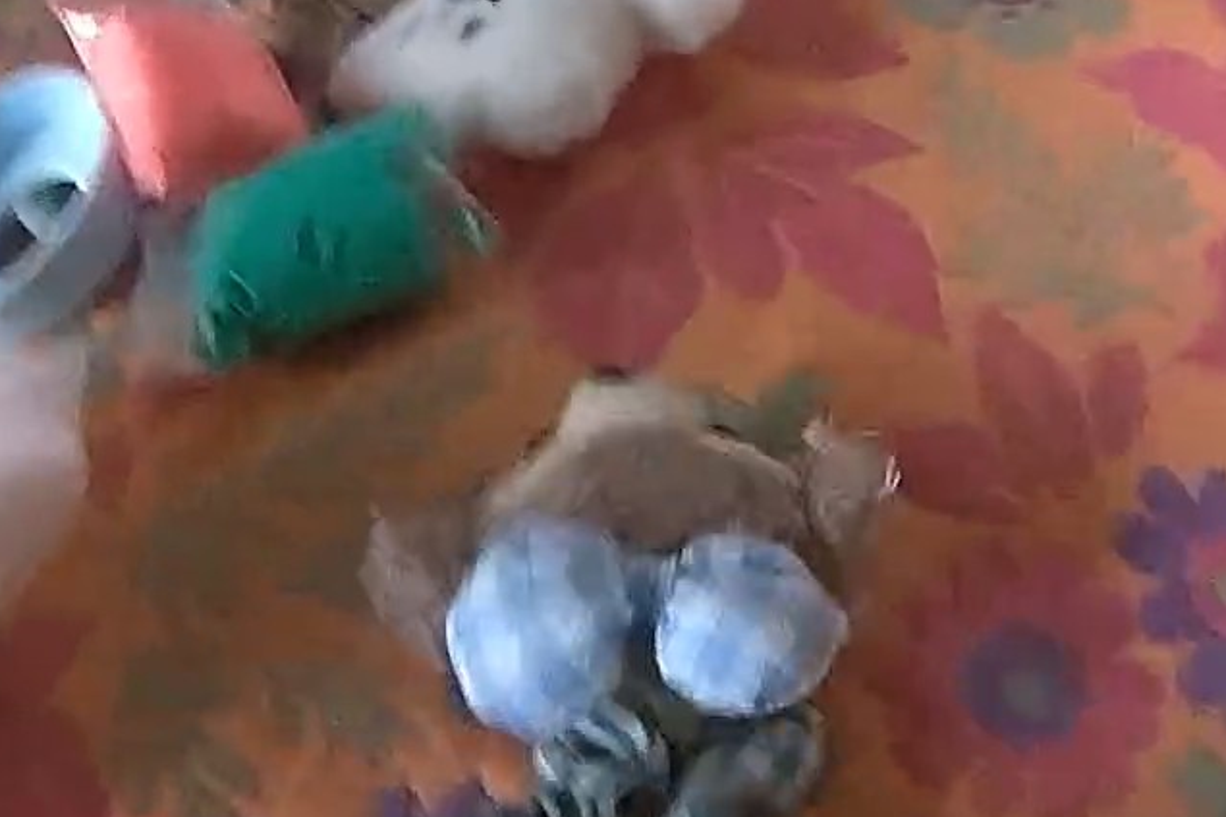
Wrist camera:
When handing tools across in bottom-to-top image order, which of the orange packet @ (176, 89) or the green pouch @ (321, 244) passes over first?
the green pouch
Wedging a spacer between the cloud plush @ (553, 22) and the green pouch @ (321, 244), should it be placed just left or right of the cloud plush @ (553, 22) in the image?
left
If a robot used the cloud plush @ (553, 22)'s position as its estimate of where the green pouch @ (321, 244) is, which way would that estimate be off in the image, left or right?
right
